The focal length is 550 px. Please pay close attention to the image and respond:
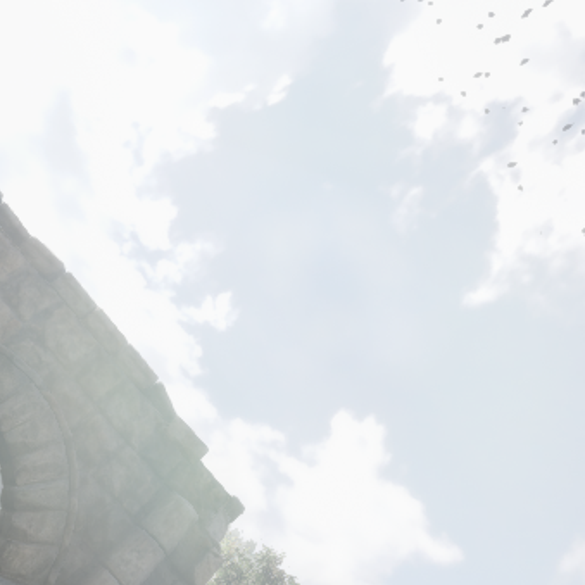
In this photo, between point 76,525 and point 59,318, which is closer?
point 76,525

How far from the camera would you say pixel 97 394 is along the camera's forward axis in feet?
27.2

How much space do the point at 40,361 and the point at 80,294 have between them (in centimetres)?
112

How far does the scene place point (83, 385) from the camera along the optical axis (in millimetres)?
8230

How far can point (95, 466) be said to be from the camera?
7.99 m

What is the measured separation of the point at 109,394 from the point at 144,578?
256 centimetres

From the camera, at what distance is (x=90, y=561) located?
7.62 meters

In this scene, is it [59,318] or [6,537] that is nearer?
[6,537]

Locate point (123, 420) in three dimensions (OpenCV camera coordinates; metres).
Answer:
(-2.47, 1.88, 8.35)

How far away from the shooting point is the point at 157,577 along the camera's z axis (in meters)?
7.94

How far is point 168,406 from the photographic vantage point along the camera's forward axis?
885cm

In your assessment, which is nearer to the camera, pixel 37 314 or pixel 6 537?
pixel 6 537

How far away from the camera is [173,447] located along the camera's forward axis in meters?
8.57

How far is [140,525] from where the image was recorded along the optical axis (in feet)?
26.0

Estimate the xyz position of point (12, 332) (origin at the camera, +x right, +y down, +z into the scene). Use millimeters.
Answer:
(-3882, 552, 8005)

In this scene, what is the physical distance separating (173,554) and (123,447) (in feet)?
5.53

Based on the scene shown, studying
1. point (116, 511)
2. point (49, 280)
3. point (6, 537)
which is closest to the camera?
point (6, 537)

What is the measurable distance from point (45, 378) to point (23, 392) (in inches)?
13.1

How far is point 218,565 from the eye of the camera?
824 cm

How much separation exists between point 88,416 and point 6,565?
1.98 meters

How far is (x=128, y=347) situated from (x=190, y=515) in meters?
2.63

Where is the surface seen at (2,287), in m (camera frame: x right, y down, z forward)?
(-4.08, -0.07, 8.11)

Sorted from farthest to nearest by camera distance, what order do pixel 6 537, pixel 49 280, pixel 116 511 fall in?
pixel 49 280, pixel 116 511, pixel 6 537
